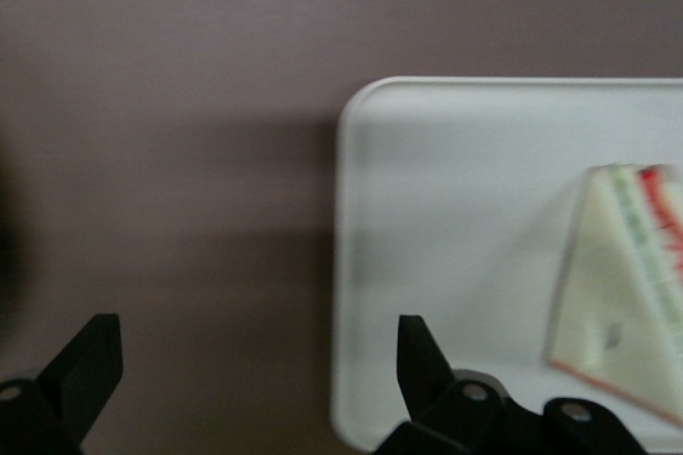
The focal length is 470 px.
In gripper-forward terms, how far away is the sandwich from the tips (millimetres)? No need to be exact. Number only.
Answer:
124
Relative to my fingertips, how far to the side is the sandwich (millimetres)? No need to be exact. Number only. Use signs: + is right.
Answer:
+218
